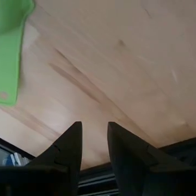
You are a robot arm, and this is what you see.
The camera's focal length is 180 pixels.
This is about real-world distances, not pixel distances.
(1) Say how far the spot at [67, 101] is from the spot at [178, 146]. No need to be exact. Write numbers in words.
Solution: one hundred fifty-five millimetres
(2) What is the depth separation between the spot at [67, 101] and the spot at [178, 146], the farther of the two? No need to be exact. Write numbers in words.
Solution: forty-two millimetres
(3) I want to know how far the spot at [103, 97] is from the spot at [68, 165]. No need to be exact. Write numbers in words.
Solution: one hundred thirty-seven millimetres
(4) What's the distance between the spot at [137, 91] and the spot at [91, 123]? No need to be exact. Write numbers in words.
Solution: seventy-five millimetres
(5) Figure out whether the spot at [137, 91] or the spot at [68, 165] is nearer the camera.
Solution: the spot at [68, 165]
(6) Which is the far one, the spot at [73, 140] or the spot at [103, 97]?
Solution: the spot at [103, 97]
